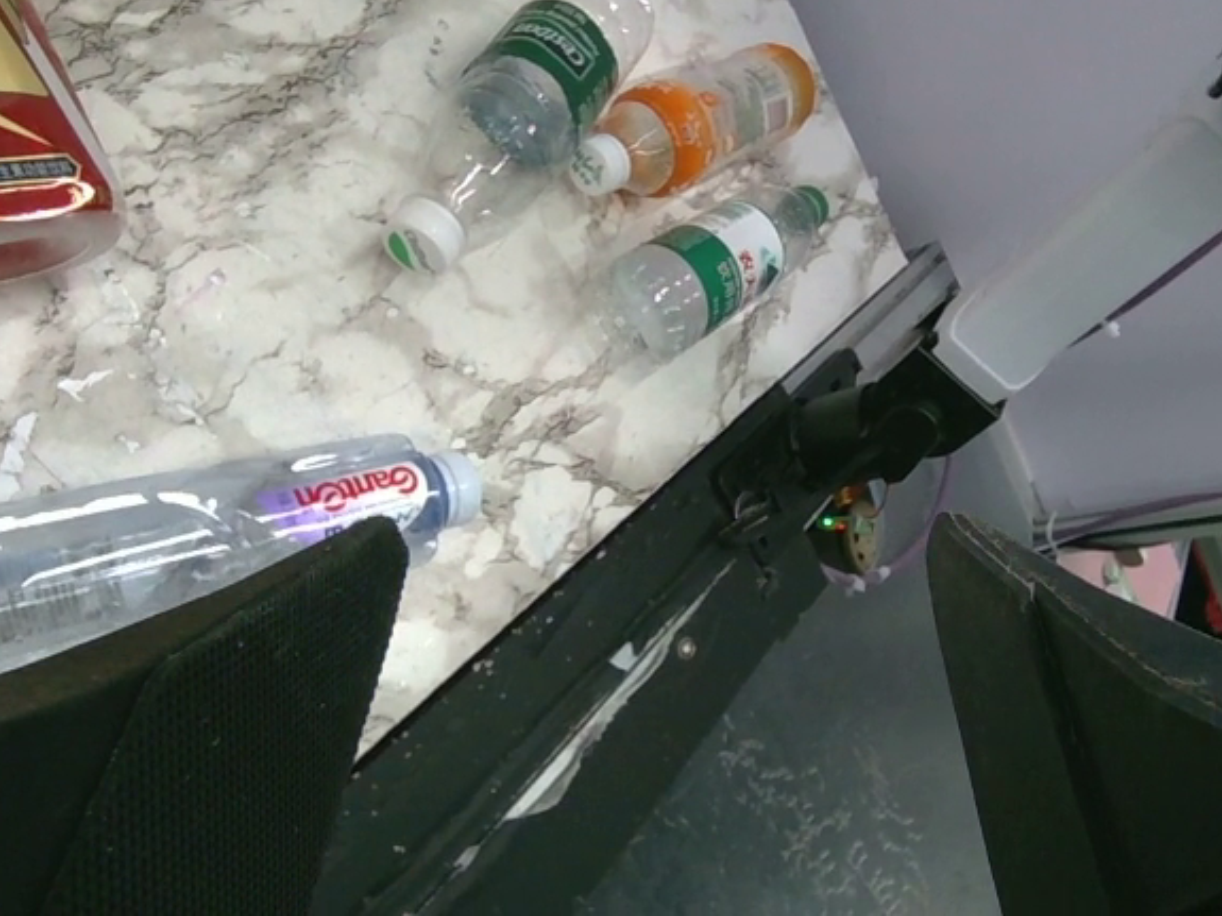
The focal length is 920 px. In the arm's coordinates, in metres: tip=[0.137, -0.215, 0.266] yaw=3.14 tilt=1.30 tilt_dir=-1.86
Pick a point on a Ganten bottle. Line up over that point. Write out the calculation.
Ganten bottle: at (181, 545)
Going straight down, the gripper lands at: (142, 628)
Offset right in the image ≈ 0.000 m
Offset up in the image ≈ 0.027 m
Image right, in the arm's axes = (cos(yaw), sin(yaw)) = (cos(3.14), sin(3.14)) = (-1.000, 0.002)
Image up, in the arm's axes = (-sin(yaw), cos(yaw)) = (-0.002, -1.000)
Move = offset right × image right + offset up × image up = 0.000 × (-1.000, 0.002) + 0.027 × (-0.002, -1.000) = (0.000, -0.027) m
New position = tip + move = (0.137, -0.215) + (0.000, -0.027) = (0.137, -0.242) m
Length of the move = √(0.000² + (-0.027)²) = 0.027 m
Lined up before moving (within 0.02 m)? 0.027 ≥ 0.02, so no
